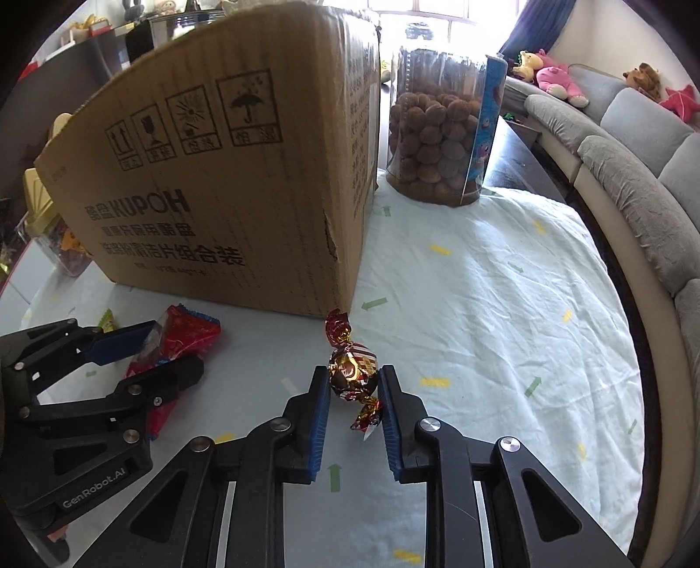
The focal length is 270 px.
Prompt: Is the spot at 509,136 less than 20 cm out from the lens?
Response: No

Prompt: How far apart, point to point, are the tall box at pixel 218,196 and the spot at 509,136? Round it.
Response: 51 cm

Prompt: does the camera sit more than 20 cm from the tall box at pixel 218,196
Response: No

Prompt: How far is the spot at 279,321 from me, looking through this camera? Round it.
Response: 16 cm

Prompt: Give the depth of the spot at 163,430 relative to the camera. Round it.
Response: 12 cm

